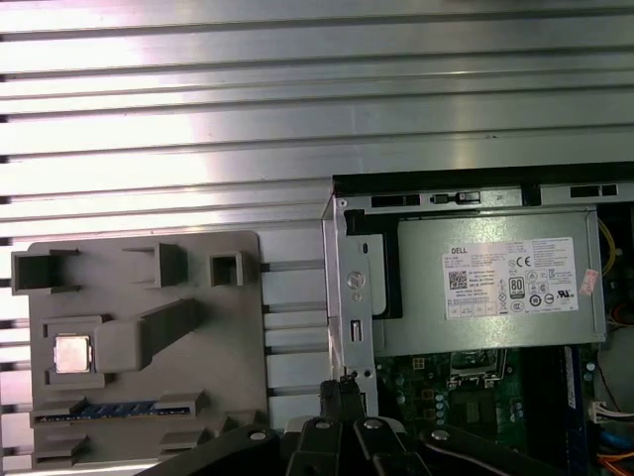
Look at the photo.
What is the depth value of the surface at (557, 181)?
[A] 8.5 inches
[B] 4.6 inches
A

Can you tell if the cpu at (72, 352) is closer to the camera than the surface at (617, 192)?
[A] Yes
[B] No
B

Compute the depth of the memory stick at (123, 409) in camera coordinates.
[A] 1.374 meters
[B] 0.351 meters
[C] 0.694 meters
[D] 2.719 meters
B

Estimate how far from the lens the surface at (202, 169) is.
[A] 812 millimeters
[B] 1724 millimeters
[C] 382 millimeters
C

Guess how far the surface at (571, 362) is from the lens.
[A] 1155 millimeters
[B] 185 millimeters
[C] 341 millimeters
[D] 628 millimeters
C

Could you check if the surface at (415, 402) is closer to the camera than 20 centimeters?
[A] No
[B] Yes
A

